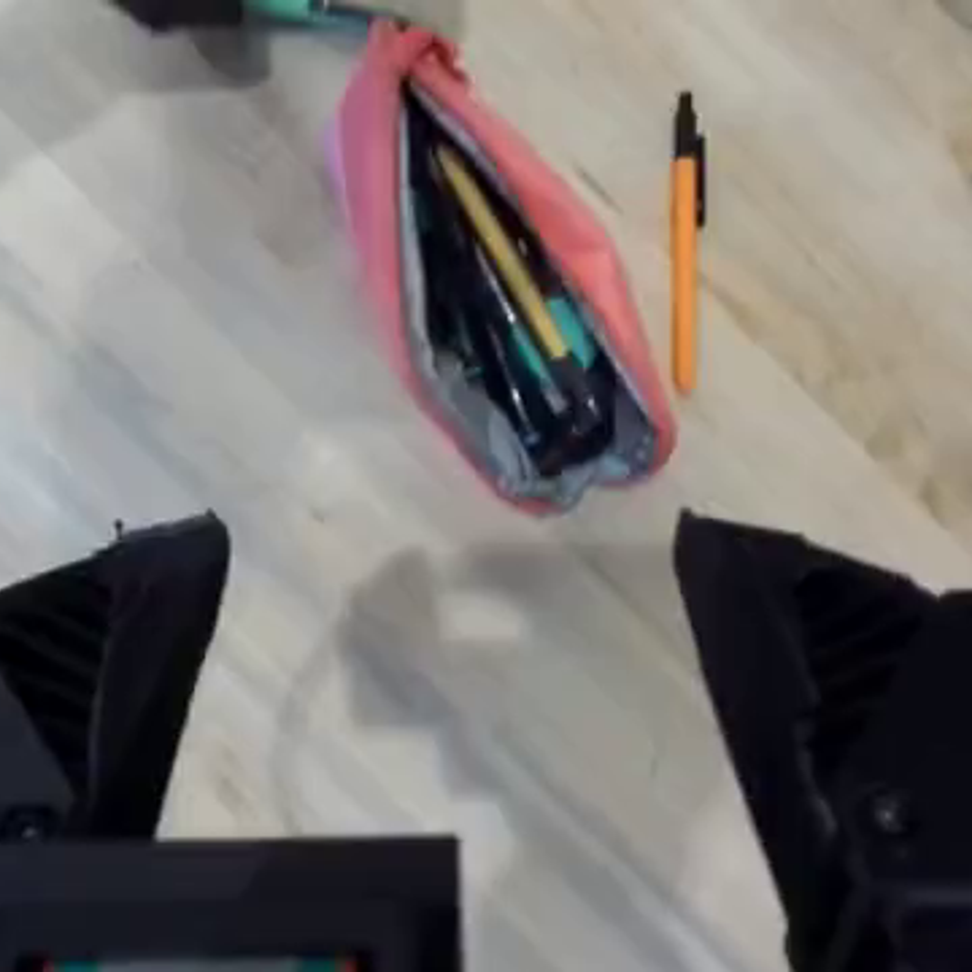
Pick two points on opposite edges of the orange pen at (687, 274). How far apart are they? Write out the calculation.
True size ≈ 14.6 cm
Opposite edges: (687, 90), (687, 392)
Size in the image = 392 − 90 = 302 px
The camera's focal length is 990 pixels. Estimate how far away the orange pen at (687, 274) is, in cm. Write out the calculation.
Depth = focal length × true size ÷ size in the image = 990 × 14.6 ÷ 302 = 47.9 cm
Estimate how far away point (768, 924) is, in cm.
46.9
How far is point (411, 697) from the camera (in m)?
0.48
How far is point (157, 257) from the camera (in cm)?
48.7
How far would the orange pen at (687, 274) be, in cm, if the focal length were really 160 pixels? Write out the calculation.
Depth = focal length × true size ÷ size in the image = 160 × 14.6 ÷ 302 = 7.7 cm
